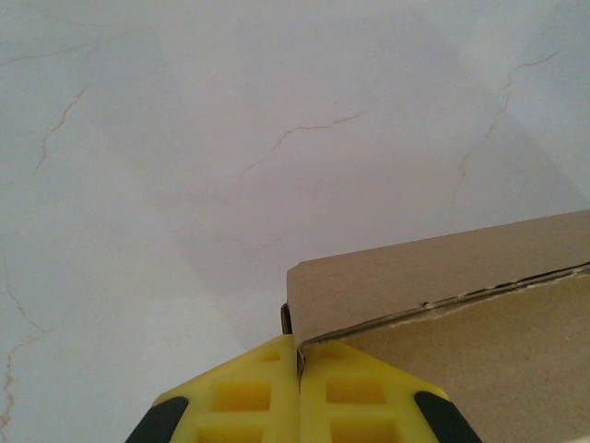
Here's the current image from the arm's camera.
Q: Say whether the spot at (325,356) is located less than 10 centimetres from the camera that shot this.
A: Yes
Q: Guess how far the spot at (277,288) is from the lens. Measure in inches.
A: 10.6 inches
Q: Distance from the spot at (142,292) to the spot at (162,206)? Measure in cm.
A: 7.2 centimetres
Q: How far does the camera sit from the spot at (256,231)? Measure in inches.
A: 11.4 inches
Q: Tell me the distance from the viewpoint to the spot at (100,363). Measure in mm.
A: 247 millimetres
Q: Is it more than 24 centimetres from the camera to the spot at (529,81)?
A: Yes
